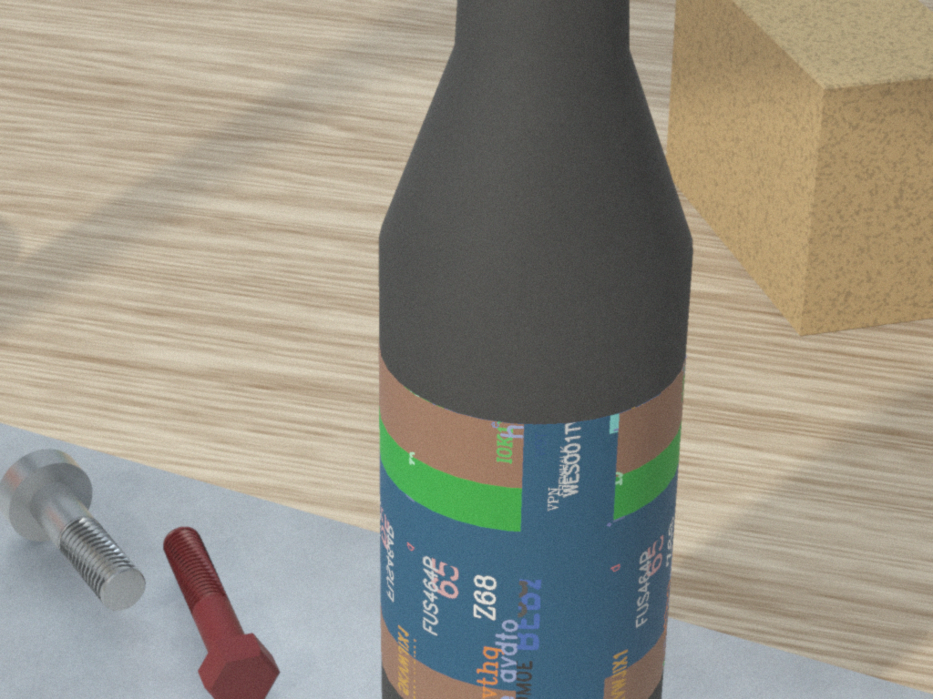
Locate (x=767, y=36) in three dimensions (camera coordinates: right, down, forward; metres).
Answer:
(0.091, -0.095, 0.699)

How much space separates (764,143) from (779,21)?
0.123ft

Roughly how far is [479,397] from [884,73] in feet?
0.95

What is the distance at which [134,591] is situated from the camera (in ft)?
1.82

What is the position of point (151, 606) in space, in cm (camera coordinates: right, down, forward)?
(-7.7, 6.3, 56.7)

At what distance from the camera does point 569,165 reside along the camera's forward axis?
40.9 centimetres

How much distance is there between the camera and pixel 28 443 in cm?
63.0

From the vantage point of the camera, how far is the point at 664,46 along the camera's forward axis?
2.964 ft

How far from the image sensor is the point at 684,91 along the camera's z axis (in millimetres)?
775

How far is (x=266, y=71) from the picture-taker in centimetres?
87.7

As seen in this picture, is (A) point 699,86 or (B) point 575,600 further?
(A) point 699,86

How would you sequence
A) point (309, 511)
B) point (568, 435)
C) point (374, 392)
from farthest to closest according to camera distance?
point (374, 392)
point (309, 511)
point (568, 435)

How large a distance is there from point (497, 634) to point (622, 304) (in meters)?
0.07

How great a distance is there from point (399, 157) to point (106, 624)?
293 millimetres

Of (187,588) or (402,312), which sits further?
(187,588)

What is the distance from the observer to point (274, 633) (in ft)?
1.83

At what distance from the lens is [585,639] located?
0.45 metres
